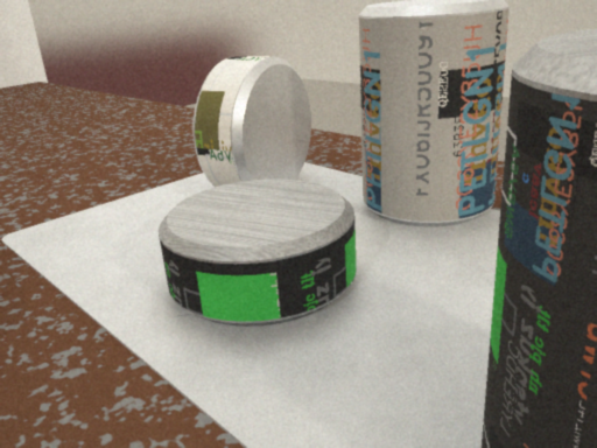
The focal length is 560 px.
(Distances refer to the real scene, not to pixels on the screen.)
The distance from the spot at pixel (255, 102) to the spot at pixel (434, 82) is 3.9 inches.
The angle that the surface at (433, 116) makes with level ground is 90°.
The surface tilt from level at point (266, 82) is 90°.
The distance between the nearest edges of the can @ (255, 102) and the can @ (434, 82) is 1.9 inches.
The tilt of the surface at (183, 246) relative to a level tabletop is 45°.
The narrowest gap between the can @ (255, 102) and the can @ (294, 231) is 1.3 inches.
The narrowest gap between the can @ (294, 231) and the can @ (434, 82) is 1.6 inches.
